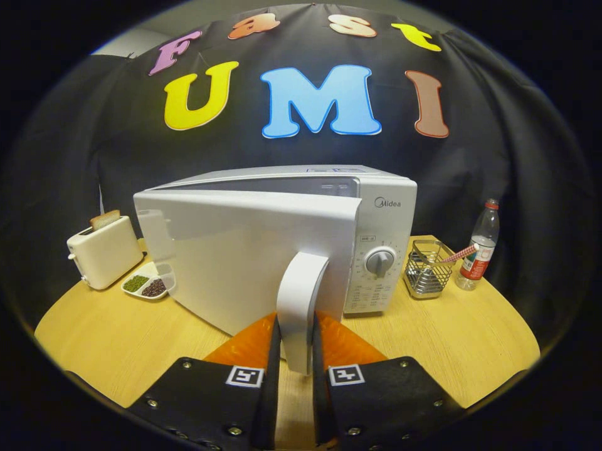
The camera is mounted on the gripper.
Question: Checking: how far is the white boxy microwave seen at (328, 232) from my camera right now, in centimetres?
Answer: 11.1

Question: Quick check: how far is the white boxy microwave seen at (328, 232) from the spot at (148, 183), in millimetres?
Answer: 794

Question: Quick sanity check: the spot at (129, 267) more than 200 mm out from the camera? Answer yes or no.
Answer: yes

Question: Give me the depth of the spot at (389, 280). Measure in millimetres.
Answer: 250

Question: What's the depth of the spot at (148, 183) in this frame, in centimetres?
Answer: 60.5

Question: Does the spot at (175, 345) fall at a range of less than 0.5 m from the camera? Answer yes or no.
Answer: yes

